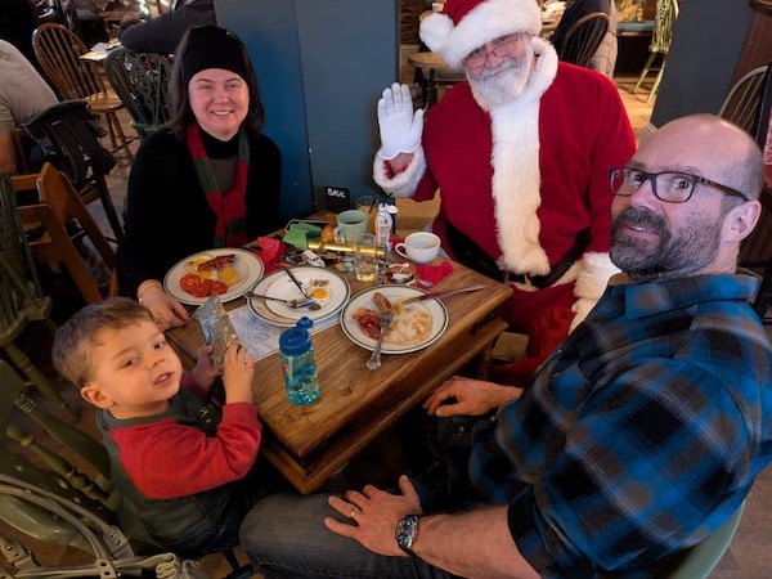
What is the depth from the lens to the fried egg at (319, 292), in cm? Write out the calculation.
Edges: (308, 290), (330, 290)
Actual span parallel to the image plane ≈ 6.3 cm
Span in pixels = 330 - 308 = 22 px
Focal length ≈ 500 px
Distance = focal length × actual span / span in pixels = 500 × 6.3 / 22 = 143.2 cm
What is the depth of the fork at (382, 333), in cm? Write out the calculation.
Edges: (389, 309), (372, 370)
Actual span parallel to the image plane ≈ 15.5 cm
Span in pixels = √((389 - 372)² + (370 - 309)²) = 63 px
Distance = focal length × actual span / span in pixels = 500 × 15.5 / 63 = 123.0 cm
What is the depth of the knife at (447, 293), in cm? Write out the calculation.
Edges: (400, 302), (484, 285)
Actual span parallel to the image plane ≈ 24.1 cm
Span in pixels = √((484 - 400)² + (302 - 285)²) = 86 px
Distance = focal length × actual span / span in pixels = 500 × 24.1 / 86 = 140.1 cm
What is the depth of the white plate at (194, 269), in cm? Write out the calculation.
Edges: (163, 281), (264, 271)
Actual span parallel to the image plane ≈ 30.4 cm
Span in pixels = √((264 - 163)² + (281 - 271)²) = 101 px
Distance = focal length × actual span / span in pixels = 500 × 30.4 / 101 = 150.5 cm
